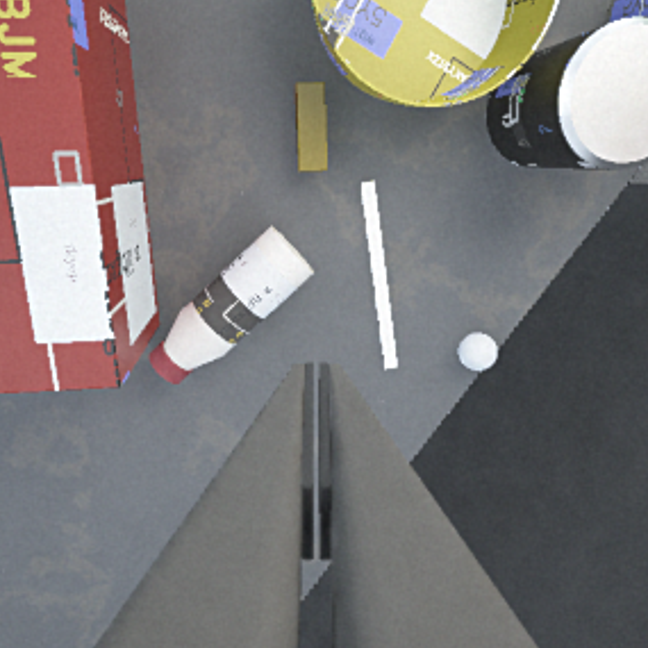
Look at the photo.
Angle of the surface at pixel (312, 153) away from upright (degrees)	89
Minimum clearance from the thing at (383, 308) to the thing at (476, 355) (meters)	0.047
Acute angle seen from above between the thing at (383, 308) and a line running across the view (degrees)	81
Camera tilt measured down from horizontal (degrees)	73
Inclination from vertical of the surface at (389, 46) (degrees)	90
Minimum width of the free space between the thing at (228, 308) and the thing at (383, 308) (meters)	0.046
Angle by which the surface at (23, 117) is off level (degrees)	0
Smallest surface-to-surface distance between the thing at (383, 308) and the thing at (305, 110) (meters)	0.027
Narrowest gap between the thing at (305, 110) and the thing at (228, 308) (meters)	0.040
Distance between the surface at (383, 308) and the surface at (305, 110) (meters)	0.150
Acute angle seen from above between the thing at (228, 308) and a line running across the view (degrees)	42
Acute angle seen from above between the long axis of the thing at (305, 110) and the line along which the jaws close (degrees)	88
